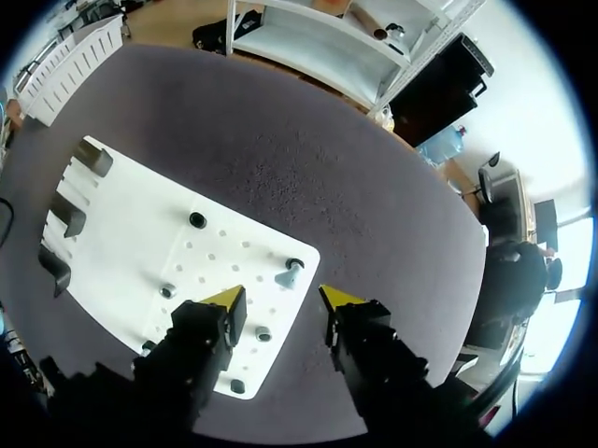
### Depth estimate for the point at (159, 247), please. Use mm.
131

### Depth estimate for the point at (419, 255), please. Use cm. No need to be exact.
19

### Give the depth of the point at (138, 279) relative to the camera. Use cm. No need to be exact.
12

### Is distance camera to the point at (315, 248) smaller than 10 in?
Yep.

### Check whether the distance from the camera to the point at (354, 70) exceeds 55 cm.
Yep.

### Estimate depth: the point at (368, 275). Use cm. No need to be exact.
17

